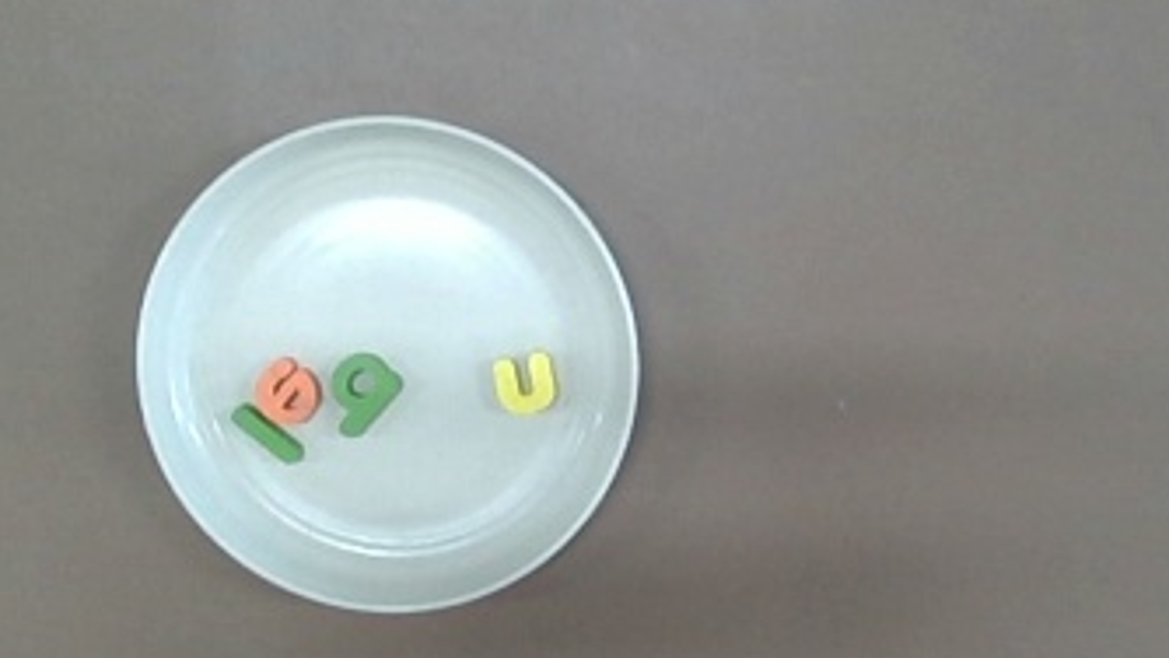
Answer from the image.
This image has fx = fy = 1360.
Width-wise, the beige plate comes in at 199 mm.
